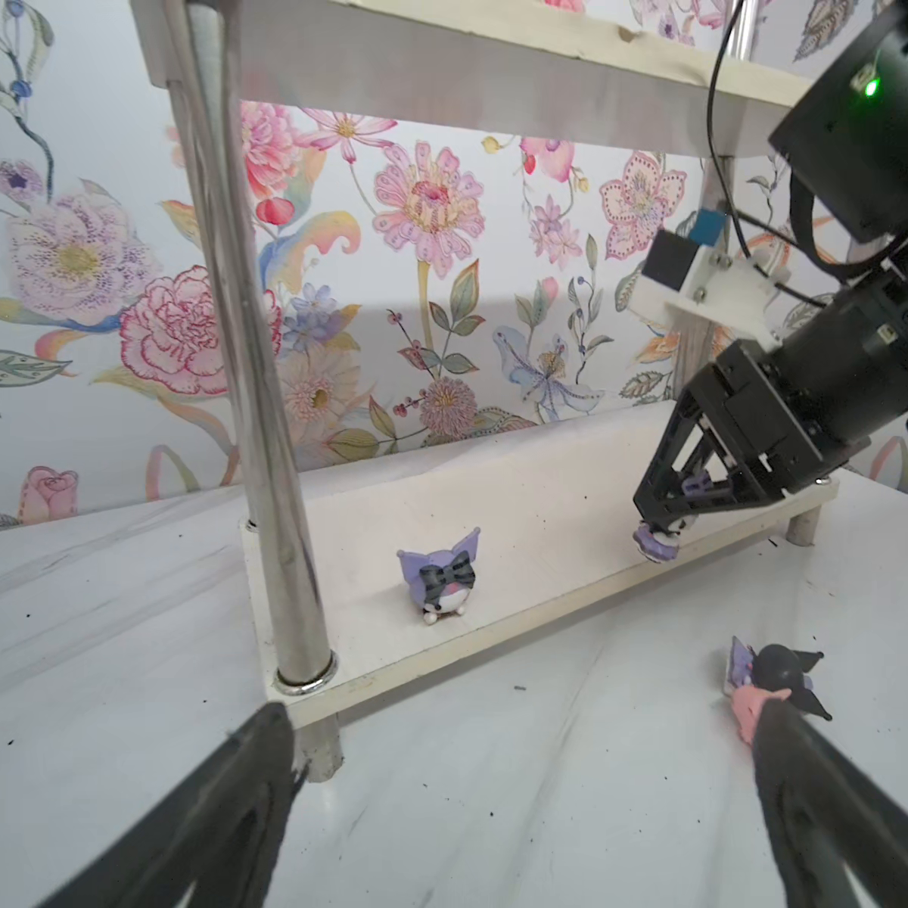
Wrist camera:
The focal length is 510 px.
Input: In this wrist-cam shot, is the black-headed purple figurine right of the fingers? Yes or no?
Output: no
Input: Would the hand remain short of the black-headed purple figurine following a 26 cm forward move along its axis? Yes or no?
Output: no
